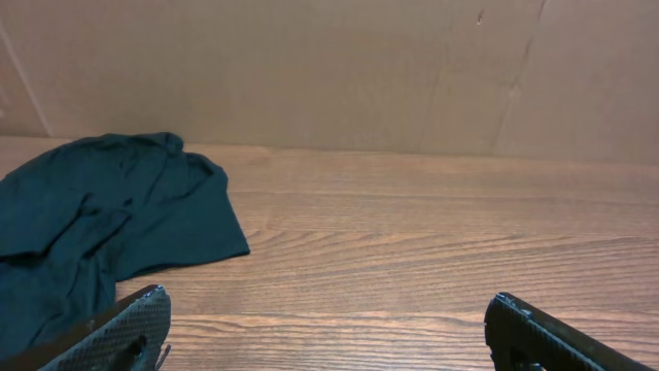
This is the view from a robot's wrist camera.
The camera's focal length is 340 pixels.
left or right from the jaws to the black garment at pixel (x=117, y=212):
Left
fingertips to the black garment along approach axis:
25.3 cm
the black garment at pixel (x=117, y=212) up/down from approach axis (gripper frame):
12.1 cm down
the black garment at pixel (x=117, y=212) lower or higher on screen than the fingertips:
Higher
